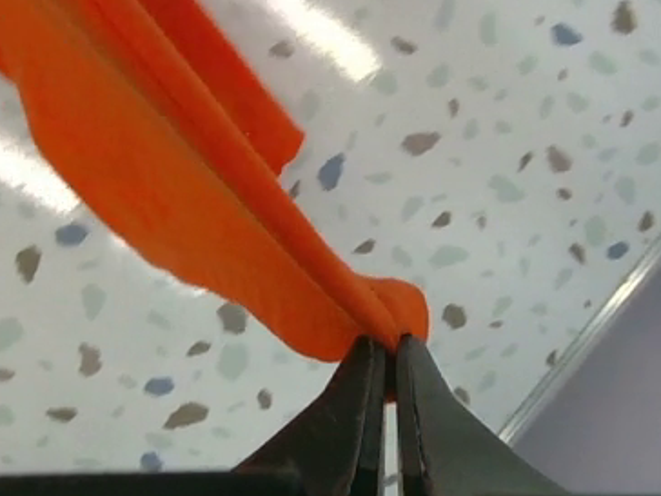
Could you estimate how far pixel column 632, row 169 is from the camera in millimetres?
436 millimetres
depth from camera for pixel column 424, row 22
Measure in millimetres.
379 millimetres
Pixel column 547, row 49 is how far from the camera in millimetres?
399 millimetres
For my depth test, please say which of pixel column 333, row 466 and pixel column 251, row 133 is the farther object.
pixel column 251, row 133
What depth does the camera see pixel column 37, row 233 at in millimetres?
375 millimetres
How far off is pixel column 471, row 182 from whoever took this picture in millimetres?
416 millimetres
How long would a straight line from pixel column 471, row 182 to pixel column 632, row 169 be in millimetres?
111 millimetres
